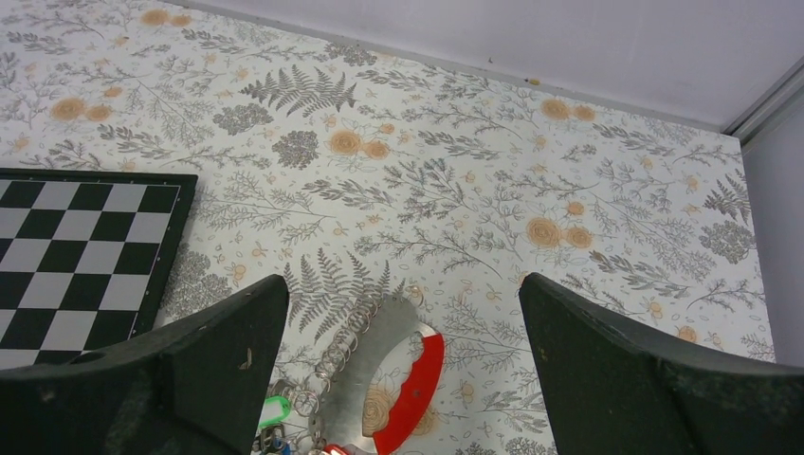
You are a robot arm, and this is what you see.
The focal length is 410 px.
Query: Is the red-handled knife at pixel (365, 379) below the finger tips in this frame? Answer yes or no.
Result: Yes.
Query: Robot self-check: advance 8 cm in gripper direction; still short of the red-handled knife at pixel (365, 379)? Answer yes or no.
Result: No.
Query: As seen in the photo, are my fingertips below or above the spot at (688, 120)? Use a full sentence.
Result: The fingertips appear below the spot at (688, 120) in the photo.
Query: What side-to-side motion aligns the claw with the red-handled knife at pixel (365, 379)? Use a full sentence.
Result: The off-center distance of the red-handled knife at pixel (365, 379) from the gripper centerline is 3.6 cm left.
